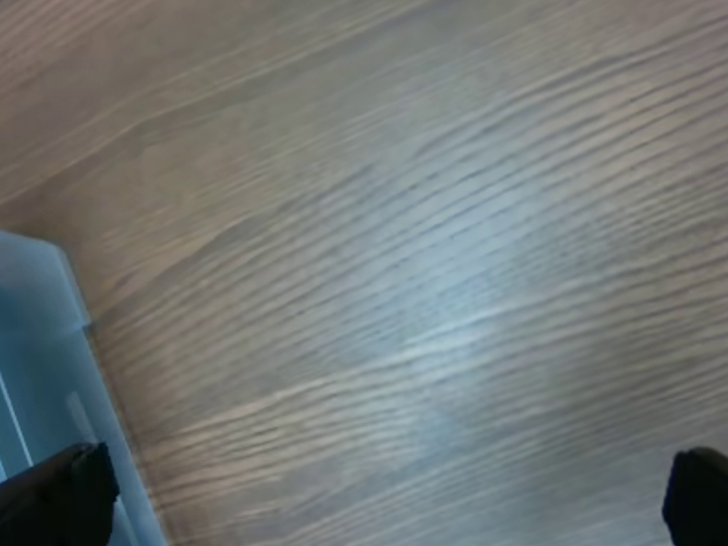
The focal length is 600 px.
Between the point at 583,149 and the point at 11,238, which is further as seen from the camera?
the point at 11,238

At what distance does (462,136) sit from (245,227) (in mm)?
164

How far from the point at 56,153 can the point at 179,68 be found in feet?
0.393

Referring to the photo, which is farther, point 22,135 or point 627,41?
point 22,135

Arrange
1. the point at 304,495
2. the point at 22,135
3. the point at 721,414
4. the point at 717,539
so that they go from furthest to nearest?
the point at 22,135 → the point at 304,495 → the point at 721,414 → the point at 717,539

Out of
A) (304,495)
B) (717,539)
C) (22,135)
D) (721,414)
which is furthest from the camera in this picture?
(22,135)

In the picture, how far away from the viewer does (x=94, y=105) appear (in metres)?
0.463

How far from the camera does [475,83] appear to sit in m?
0.390

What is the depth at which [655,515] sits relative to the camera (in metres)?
0.352

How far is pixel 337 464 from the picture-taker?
40.3 centimetres

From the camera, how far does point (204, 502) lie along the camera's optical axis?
426 mm

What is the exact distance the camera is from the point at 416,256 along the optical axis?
15.54 inches

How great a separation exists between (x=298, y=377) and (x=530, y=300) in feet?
0.537

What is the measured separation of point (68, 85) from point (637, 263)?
436mm

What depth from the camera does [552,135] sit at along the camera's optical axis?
37.5 cm

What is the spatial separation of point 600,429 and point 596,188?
14.9 cm

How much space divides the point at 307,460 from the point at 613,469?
196 millimetres

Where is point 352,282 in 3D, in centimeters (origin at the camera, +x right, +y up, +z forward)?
(-0.8, -0.6, 40.5)

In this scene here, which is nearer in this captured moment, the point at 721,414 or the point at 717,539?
the point at 717,539

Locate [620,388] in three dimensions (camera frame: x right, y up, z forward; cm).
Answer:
(15.7, -7.1, 35.9)

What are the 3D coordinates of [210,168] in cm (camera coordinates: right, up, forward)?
(-11.1, 7.6, 43.6)

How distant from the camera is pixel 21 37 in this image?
1.584ft

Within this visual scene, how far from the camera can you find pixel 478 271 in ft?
1.260
